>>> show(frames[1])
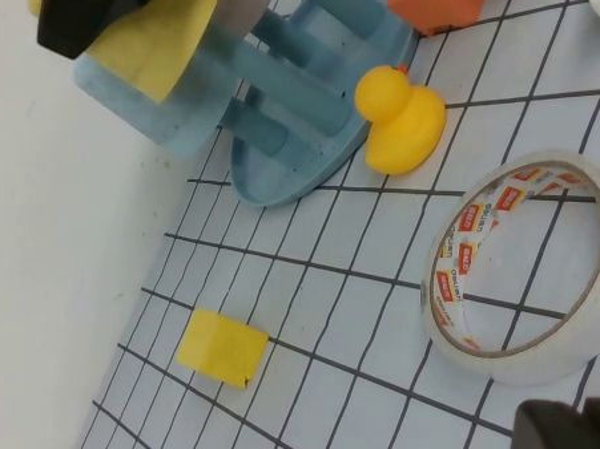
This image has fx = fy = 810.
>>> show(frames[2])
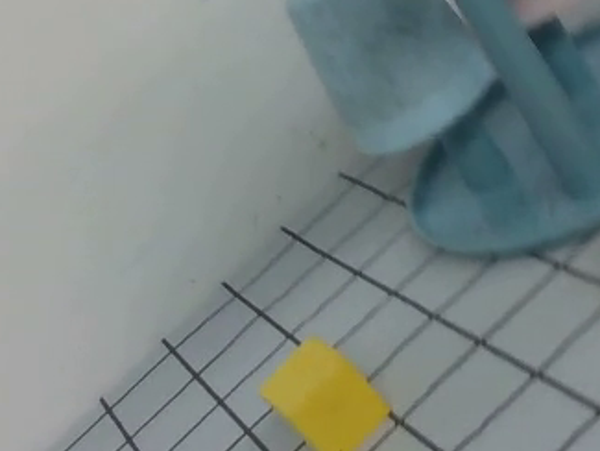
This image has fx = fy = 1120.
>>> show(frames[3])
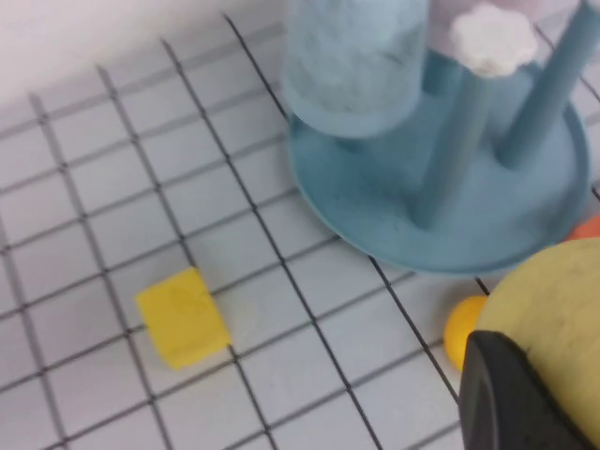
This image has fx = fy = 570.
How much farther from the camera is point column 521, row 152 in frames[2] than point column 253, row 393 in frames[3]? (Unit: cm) 27.4
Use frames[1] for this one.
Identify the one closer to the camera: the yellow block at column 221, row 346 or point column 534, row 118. point column 534, row 118
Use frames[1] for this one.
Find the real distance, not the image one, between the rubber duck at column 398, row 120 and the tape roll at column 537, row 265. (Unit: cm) 11.9
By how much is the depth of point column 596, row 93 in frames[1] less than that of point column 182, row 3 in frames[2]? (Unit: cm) 28.1
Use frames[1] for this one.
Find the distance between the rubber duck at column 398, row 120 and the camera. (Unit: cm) 41.8
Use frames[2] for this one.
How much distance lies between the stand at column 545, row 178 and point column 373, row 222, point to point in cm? 11.5
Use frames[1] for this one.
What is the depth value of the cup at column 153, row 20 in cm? 40.8
